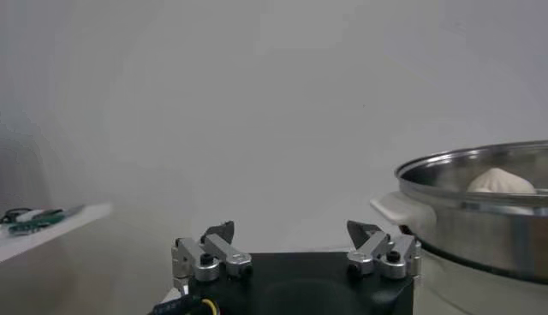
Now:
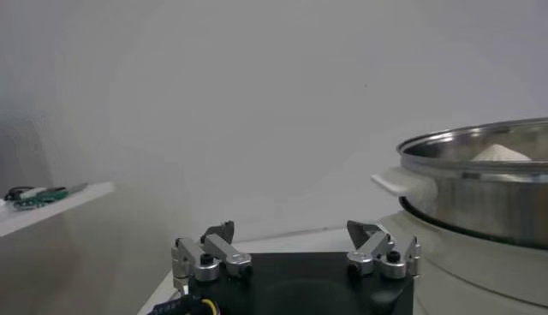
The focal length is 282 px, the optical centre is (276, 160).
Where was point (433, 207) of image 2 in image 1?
[433, 235]
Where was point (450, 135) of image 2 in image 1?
[449, 157]
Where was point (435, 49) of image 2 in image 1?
[432, 69]
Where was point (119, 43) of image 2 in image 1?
[120, 65]
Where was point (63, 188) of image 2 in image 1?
[60, 211]
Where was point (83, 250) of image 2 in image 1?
[79, 271]
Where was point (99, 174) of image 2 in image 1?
[98, 193]
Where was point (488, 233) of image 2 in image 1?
[489, 265]
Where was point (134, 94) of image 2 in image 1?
[134, 115]
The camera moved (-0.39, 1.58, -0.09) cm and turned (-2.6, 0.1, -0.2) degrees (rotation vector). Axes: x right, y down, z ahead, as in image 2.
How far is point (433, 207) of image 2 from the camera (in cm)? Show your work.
Match in image 1: (433, 235)
Lens distortion: small
Corrected for the turn = (433, 235) rotated by (2.6, -0.1, 0.2) degrees = (430, 222)
Parallax in y = 222 − 207 = 15 px
Pixels from centre = 222 − 160 = 62 px
Depth = (focal length × move down − pixels from centre × move ahead) / parallax = (282 × 1.58 − 62 × (-0.09)) / 15 = (445.56 − (-5.58)) / 15 = 451.14 / 15 = 30.1 cm
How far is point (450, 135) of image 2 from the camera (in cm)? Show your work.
Match in image 1: (449, 157)
Lens distortion: small
Corrected for the turn = (449, 157) rotated by (2.6, -0.1, 0.2) degrees = (449, 145)
Parallax in y = 145 − 135 = 10 px
Pixels from centre = 145 − 160 = -15 px
Depth = (focal length × move down − pixels from centre × move ahead) / parallax = (282 × 1.58 − (-15) × (-0.09)) / 10 = (445.56 − 1.35) / 10 = 444.21 / 10 = 44.4 cm
